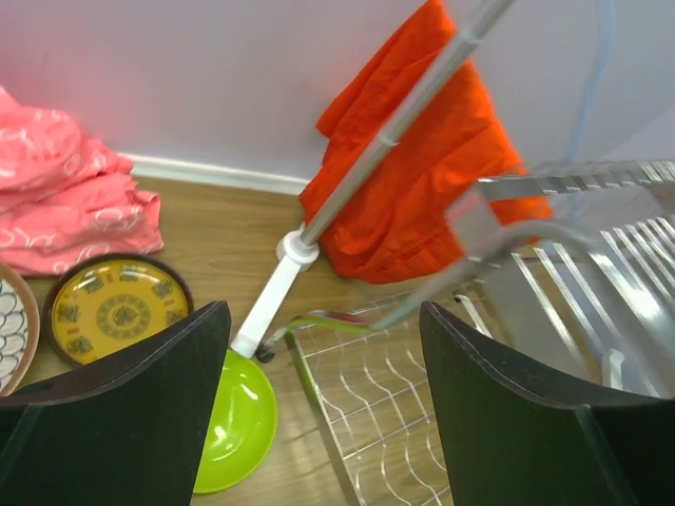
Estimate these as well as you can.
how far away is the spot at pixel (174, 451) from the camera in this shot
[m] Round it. 0.10 m.
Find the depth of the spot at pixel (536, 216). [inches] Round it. 16 in.
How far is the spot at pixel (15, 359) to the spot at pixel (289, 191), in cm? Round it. 43 cm.
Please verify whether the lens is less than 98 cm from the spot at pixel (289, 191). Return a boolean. True
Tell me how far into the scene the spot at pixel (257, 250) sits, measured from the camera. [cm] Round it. 60 cm.
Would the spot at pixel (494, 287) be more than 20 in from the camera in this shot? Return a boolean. False
